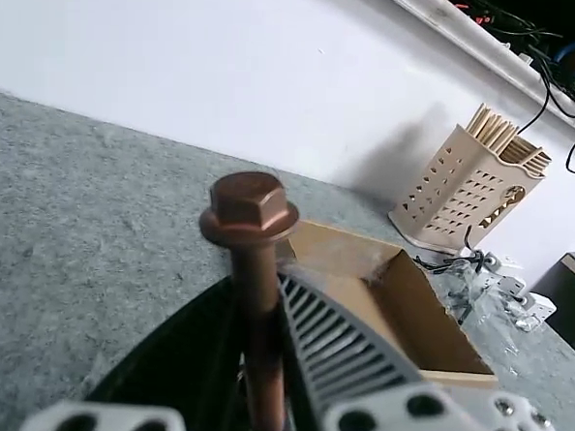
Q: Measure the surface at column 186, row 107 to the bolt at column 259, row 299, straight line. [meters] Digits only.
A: 0.393
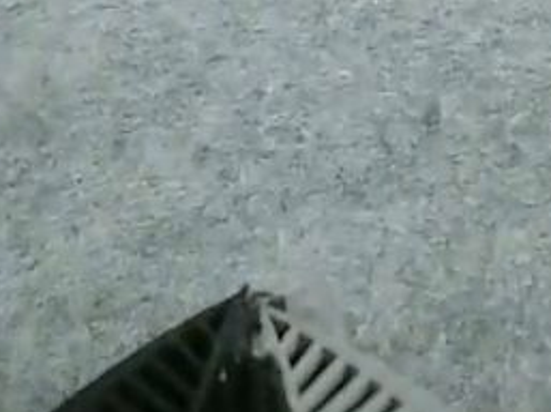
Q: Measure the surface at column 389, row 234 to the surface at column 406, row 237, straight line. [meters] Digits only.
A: 0.004
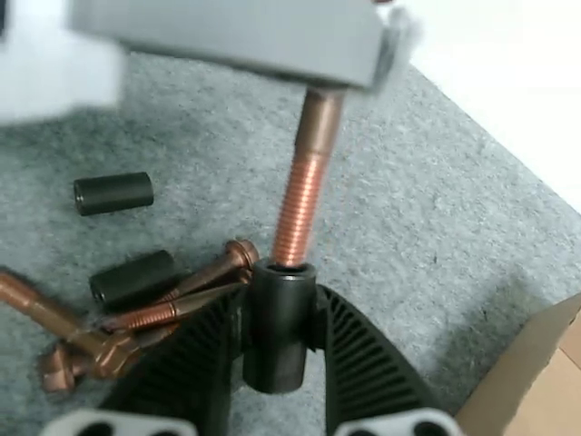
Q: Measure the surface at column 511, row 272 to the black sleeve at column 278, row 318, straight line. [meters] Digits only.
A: 0.245
